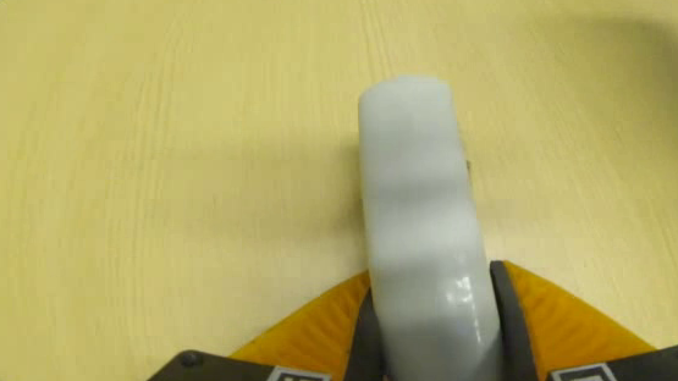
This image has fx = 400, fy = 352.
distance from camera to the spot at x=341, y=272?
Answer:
169 millimetres
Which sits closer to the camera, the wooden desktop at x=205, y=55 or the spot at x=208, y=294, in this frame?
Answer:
the spot at x=208, y=294
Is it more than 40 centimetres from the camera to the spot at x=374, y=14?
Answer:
no
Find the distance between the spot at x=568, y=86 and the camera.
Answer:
188 millimetres
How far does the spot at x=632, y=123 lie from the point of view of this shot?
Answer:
176 millimetres
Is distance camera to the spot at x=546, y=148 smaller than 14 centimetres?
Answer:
no
